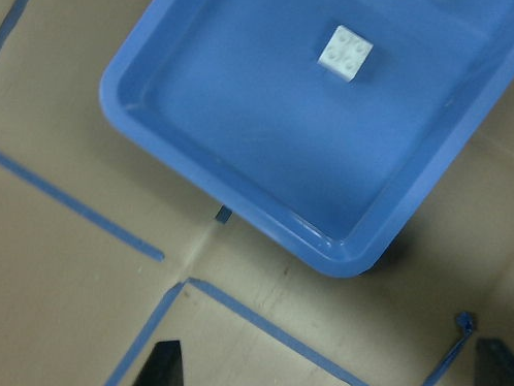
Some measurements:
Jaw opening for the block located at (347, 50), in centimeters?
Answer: I'd put it at 3.2 cm.
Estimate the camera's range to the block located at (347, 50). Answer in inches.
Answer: 15.3 in or so.
